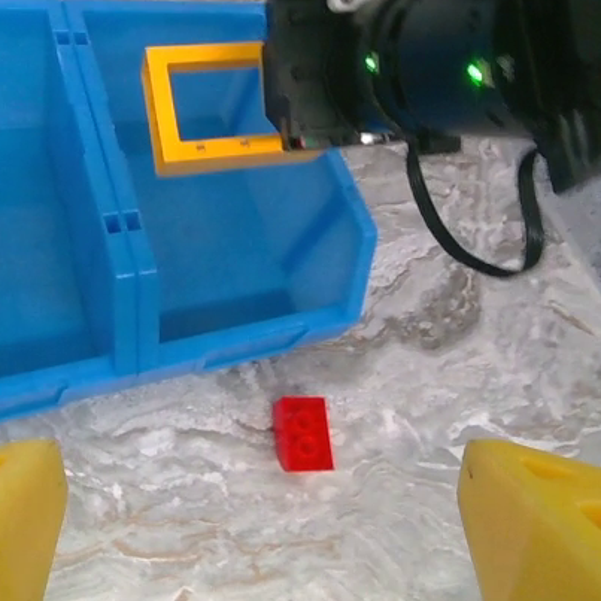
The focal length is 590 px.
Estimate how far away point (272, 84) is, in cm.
25.9
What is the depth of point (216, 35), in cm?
43.1
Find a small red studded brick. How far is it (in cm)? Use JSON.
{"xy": [304, 433], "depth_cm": 37.9}
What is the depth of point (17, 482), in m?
0.077
